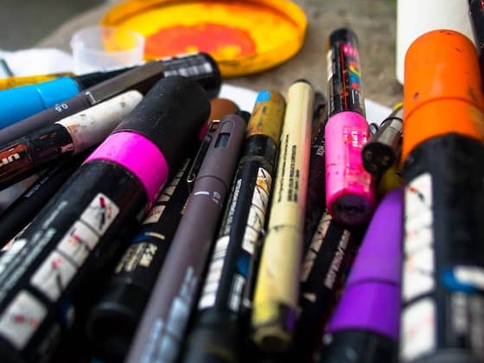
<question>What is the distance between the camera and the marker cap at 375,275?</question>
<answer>The distance between the lens and the marker cap at 375,275 is 0.253 m.</answer>
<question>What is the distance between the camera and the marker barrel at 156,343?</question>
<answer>The distance between the lens and the marker barrel at 156,343 is 0.233 m.</answer>
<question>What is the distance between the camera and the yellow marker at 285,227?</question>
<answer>The distance between the lens and the yellow marker at 285,227 is 0.268 m.</answer>
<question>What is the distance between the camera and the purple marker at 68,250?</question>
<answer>The distance between the lens and the purple marker at 68,250 is 0.252 m.</answer>
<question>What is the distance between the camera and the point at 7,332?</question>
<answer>The distance between the lens and the point at 7,332 is 0.226 m.</answer>
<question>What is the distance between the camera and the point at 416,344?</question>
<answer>The distance between the lens and the point at 416,344 is 0.214 m.</answer>
